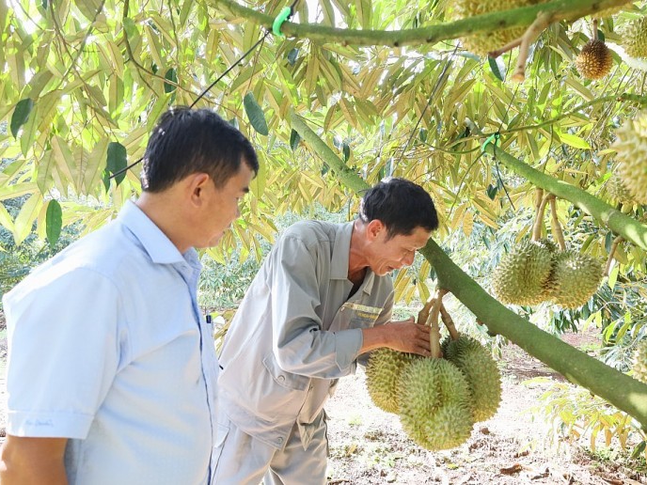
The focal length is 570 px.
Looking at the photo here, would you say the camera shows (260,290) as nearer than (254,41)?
No

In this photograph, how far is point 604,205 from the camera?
114cm

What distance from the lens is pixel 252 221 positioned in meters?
2.73

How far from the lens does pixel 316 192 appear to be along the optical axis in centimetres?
322

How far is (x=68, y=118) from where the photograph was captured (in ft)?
6.68

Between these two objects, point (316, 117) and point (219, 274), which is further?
point (219, 274)

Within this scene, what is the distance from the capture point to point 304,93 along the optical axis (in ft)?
6.79

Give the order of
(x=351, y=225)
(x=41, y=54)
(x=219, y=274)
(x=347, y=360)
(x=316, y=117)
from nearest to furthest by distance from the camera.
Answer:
1. (x=41, y=54)
2. (x=347, y=360)
3. (x=351, y=225)
4. (x=316, y=117)
5. (x=219, y=274)

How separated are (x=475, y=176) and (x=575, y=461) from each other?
74.9 inches

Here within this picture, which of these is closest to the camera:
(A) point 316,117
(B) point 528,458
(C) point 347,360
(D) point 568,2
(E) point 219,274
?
(D) point 568,2

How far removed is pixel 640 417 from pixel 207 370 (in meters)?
0.80

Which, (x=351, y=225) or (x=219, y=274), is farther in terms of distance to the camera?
(x=219, y=274)

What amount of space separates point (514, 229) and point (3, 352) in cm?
530

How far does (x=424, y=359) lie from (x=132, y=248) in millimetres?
827

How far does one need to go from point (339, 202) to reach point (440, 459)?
1621mm

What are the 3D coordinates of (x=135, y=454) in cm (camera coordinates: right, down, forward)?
(-33, 37, 101)

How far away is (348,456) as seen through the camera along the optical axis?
11.2ft

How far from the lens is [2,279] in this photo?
6869 mm

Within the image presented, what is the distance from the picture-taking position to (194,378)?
112 centimetres

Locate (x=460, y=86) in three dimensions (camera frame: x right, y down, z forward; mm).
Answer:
(485, -552, 2015)

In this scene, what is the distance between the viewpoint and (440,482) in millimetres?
3041

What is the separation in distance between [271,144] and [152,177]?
4.30 ft

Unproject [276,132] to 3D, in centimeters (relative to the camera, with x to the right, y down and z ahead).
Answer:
(-18, -43, 223)
